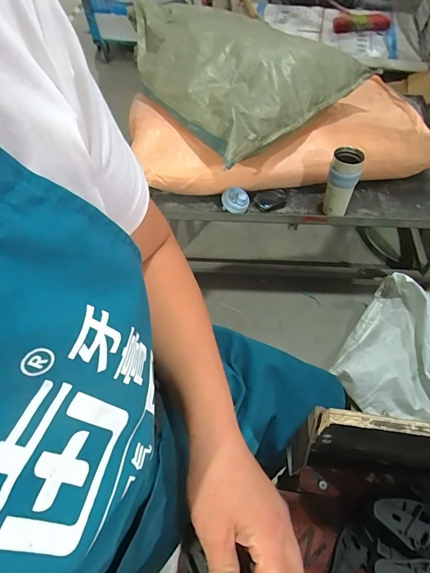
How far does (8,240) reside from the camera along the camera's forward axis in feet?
0.507

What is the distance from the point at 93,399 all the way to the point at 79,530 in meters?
0.062

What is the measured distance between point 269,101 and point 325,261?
2.298 feet

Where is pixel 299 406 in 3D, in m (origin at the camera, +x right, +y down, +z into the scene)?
(0.117, 0.164, 0.485)

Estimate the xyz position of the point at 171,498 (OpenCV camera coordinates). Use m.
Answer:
(-0.037, 0.184, 0.315)

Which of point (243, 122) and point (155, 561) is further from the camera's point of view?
point (243, 122)

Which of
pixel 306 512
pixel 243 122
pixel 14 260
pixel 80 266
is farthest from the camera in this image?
pixel 243 122

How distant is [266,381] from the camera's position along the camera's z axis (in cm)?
47.3

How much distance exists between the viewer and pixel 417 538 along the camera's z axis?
31.9 cm

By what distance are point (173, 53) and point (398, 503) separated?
1.205 m

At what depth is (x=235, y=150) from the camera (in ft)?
3.098

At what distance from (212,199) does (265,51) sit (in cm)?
42.9

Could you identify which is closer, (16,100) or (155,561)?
(16,100)

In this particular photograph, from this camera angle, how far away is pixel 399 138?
108.0cm

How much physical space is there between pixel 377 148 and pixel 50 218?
1.152 meters

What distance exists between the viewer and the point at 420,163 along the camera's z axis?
3.512ft

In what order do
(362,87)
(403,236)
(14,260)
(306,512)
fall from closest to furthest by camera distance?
(14,260) → (306,512) → (362,87) → (403,236)

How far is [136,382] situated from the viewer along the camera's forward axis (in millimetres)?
206

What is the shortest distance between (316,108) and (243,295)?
0.698 meters

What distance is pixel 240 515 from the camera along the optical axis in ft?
0.801

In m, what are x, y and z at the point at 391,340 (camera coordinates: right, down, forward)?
(0.593, 0.180, 1.165)

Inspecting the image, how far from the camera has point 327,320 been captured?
1.326m

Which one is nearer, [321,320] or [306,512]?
[306,512]
